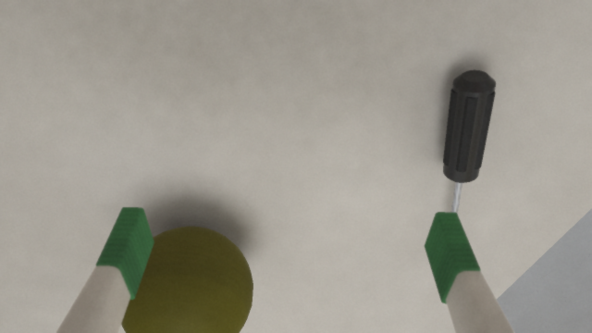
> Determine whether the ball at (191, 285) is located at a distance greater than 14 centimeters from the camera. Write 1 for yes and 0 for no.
1
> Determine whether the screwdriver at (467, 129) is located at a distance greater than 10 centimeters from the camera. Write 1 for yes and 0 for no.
1
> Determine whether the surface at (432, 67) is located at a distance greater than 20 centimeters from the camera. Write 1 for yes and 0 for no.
0
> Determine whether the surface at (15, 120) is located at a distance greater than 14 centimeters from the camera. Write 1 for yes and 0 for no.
1
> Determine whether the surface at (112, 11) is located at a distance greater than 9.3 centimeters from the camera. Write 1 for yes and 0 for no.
1
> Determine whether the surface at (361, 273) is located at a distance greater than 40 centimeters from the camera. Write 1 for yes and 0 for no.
0
